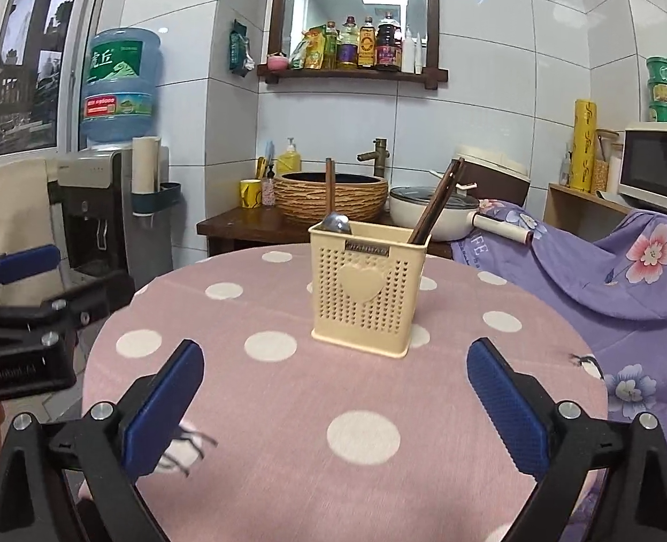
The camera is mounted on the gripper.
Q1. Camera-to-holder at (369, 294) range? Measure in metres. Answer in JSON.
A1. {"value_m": 0.400}

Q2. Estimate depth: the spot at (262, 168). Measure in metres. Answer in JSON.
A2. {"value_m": 1.308}

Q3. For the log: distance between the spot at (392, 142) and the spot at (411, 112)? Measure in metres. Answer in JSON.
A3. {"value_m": 0.147}

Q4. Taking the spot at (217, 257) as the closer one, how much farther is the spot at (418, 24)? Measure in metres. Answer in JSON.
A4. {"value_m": 0.321}

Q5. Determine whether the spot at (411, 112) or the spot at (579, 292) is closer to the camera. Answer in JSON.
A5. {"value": "spot at (579, 292)"}

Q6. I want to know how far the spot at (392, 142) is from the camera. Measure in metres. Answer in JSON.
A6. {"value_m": 1.243}

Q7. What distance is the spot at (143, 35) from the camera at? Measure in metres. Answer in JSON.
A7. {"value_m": 0.714}

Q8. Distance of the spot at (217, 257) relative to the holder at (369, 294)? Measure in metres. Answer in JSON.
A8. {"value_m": 0.455}

